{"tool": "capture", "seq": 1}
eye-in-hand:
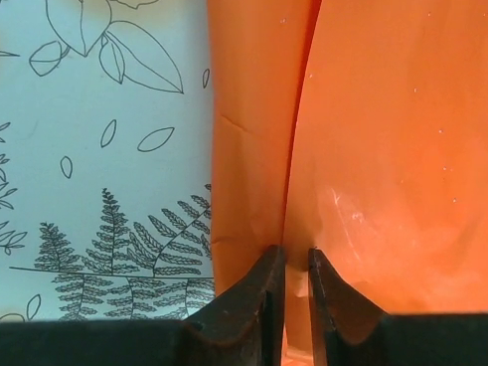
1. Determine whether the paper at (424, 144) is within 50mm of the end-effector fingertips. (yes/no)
no
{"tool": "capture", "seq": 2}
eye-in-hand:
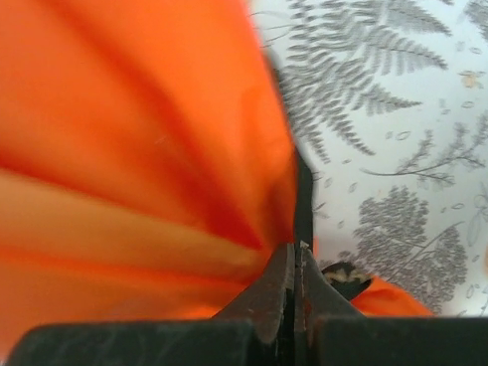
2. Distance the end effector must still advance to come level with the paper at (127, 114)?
In the pointing direction, the distance still to close between the jaws and the paper at (127, 114) is 32mm.
